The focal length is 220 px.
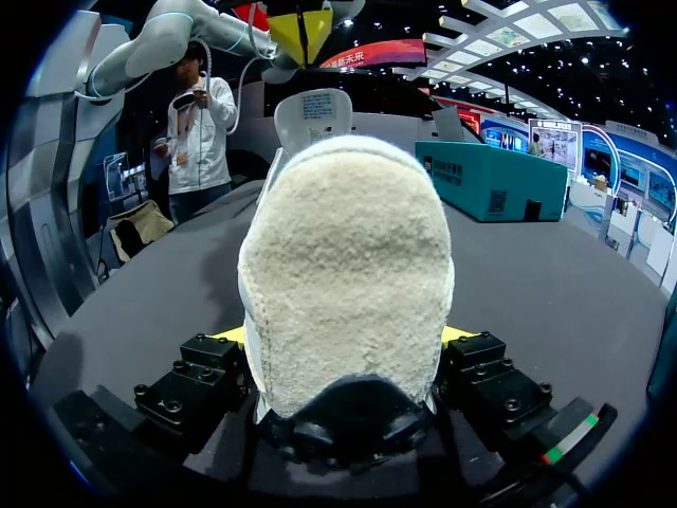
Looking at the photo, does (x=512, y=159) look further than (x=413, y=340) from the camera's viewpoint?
Yes

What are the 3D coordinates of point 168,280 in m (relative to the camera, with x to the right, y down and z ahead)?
(-0.208, 0.044, 0.210)

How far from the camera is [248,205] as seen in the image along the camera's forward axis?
50.2cm

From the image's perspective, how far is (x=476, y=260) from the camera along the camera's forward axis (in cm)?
23.3

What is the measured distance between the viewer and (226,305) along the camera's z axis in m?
0.179

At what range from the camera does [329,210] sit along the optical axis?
0.189ft

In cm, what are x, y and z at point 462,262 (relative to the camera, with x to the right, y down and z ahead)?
(14.1, 2.1, 23.1)

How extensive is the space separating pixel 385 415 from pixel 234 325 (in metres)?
0.145

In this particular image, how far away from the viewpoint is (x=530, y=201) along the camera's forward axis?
1.087ft

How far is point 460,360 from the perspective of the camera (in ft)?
0.211

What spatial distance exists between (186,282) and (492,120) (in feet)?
24.093

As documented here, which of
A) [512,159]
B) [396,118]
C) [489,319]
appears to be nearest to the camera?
[489,319]

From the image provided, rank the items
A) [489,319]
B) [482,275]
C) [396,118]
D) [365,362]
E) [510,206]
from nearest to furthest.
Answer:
[365,362] → [489,319] → [482,275] → [510,206] → [396,118]

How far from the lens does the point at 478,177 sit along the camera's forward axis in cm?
33.7

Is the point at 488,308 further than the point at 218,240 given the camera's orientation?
No

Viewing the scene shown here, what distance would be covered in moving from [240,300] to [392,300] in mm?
169

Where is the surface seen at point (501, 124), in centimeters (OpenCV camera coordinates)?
(473.0, -352.3, 460.5)

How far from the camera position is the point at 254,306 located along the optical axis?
2.37 inches

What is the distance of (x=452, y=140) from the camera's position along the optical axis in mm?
717

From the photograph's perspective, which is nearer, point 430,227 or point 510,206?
point 430,227

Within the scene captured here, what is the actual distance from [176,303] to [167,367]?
84 mm

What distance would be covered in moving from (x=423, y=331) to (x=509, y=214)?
0.420 m

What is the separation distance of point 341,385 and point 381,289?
3.1 cm
